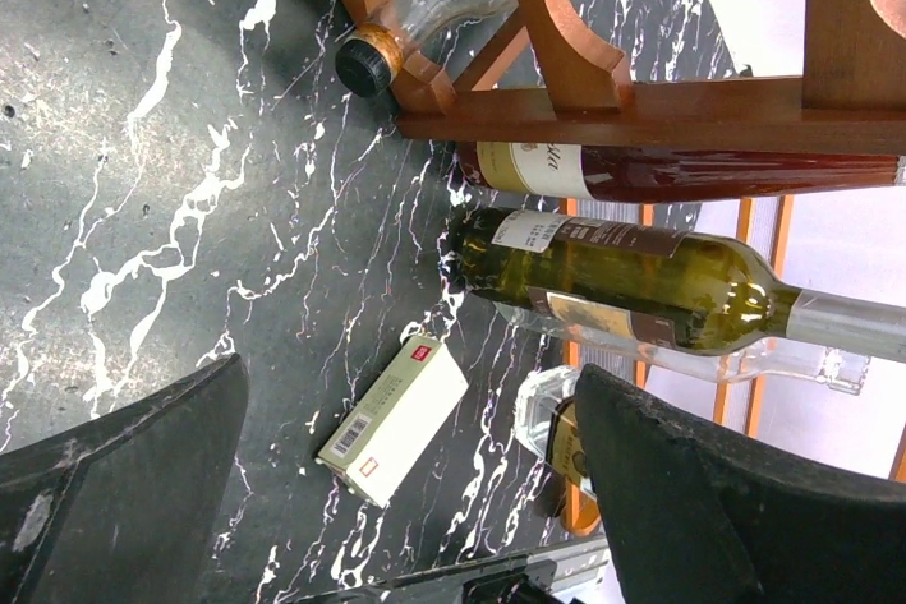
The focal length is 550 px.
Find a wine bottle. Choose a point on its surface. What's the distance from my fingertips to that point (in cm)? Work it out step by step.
Where the fingertips would meet: pixel (406, 368), depth: about 14.9 cm
Wine bottle: pixel (679, 290), depth: about 31.6 cm
Forward = object depth - fingertip depth = 31.6 - 14.9 = 16.7 cm
Right of the fingertips: about 15.4 cm
Down from the fingertips: about -2.5 cm
Total distance = sqrt(forward^2 + right^2 + down^2) = sqrt(16.7^2 + 15.4^2 + (-2.5)^2) = 22.9 cm
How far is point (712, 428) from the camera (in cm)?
9.7
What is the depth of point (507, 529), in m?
0.601
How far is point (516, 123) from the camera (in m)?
0.297
